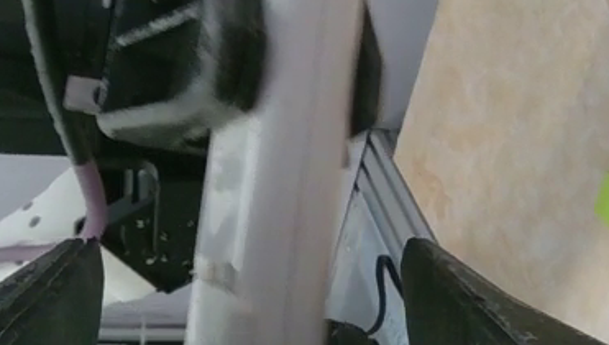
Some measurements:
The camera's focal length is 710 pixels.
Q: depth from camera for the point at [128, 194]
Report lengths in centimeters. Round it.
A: 31
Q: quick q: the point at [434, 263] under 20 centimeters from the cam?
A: yep
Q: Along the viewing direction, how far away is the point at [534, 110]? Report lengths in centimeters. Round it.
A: 48
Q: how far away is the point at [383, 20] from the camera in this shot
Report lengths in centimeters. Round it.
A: 69
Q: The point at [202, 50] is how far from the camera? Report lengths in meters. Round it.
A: 0.12
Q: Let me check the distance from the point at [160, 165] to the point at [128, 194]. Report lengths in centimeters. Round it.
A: 3
